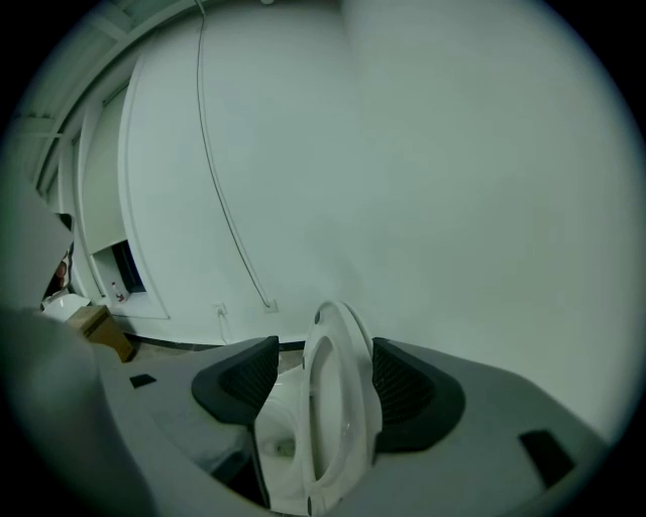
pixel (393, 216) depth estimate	53.1 cm.
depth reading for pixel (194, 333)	87.1 cm.
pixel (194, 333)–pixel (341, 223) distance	128.7 cm.
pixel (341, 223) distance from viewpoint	75.3 cm.
